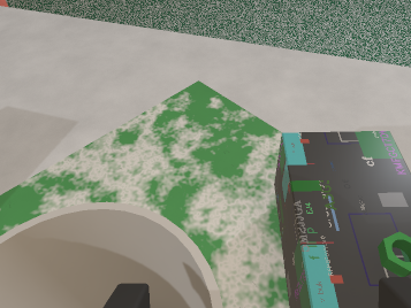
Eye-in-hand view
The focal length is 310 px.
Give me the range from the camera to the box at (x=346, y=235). 150 mm
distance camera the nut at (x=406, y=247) 139 mm
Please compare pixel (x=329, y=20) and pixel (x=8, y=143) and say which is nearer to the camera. pixel (x=8, y=143)
